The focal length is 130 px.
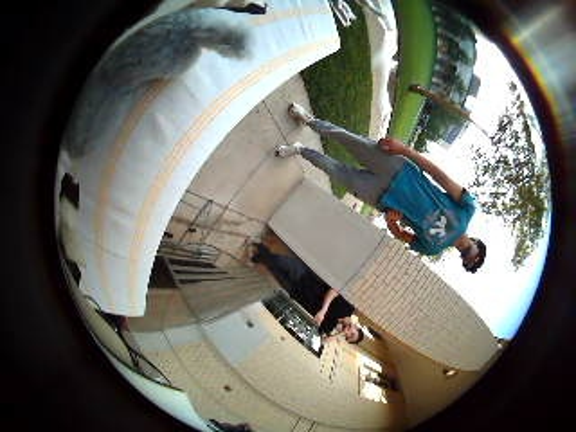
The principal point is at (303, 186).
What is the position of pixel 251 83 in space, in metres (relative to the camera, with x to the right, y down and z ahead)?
(-0.059, -0.137, 0.123)

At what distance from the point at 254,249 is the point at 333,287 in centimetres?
107.5

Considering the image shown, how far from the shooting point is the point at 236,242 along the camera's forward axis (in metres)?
1.454

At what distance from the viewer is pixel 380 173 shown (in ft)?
2.487

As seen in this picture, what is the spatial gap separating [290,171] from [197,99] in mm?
1423

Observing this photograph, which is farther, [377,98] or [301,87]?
[377,98]

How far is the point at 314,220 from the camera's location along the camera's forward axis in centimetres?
152.7

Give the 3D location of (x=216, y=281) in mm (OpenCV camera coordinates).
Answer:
(-304, 299, 391)

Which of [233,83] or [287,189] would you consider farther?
[287,189]

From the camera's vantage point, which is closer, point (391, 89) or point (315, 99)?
point (315, 99)

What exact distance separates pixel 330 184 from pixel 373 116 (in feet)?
5.199

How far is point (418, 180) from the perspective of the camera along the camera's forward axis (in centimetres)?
60.0

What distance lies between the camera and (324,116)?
132.2 centimetres

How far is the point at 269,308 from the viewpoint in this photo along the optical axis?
14.249 feet

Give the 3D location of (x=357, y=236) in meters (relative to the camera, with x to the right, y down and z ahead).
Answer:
(0.586, 0.388, 1.311)

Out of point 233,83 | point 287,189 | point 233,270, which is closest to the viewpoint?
point 233,83

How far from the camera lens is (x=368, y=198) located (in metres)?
0.814

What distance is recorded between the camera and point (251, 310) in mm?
3291

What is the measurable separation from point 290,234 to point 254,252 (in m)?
0.567

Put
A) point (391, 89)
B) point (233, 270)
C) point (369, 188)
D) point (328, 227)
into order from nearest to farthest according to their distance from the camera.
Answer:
point (233, 270), point (369, 188), point (328, 227), point (391, 89)

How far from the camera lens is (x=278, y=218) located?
66.25 inches

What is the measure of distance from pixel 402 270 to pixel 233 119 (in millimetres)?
1623

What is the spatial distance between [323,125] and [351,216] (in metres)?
0.960
